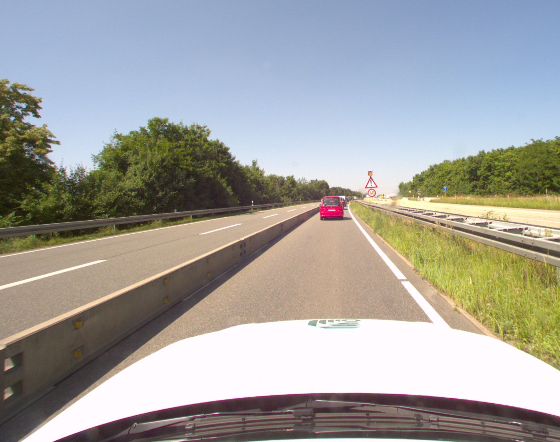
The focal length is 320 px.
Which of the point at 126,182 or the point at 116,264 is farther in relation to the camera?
the point at 126,182

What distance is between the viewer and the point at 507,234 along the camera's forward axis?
204 inches

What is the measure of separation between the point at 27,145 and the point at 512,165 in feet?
214

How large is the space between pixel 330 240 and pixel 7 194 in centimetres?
1649

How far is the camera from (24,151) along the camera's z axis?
18757 millimetres

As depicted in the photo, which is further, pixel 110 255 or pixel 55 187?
pixel 55 187

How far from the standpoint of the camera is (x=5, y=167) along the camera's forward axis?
17.0m

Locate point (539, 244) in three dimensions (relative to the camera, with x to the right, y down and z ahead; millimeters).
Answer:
(3289, 312, 3663)

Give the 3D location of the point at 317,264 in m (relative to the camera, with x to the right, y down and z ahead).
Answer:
(0.92, 0.99, 7.57)

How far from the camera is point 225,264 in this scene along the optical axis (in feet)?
24.0

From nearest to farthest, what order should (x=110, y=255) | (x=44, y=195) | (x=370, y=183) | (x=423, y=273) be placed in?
(x=423, y=273)
(x=110, y=255)
(x=44, y=195)
(x=370, y=183)

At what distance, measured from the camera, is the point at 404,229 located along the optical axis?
37.8 feet

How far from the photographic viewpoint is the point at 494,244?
16.0 ft

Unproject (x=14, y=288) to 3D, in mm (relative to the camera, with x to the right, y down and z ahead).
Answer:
(-4636, 1154, 6685)

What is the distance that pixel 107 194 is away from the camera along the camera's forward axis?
1896cm

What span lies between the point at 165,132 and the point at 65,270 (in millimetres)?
24692

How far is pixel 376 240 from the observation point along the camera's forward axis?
11.2 meters

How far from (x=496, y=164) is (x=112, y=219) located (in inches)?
2549

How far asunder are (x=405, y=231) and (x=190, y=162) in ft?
76.7

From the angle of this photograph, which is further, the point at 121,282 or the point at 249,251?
the point at 249,251

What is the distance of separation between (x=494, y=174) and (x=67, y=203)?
65056mm

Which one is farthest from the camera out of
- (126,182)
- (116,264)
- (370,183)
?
(370,183)

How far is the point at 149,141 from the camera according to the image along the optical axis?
30.0 meters
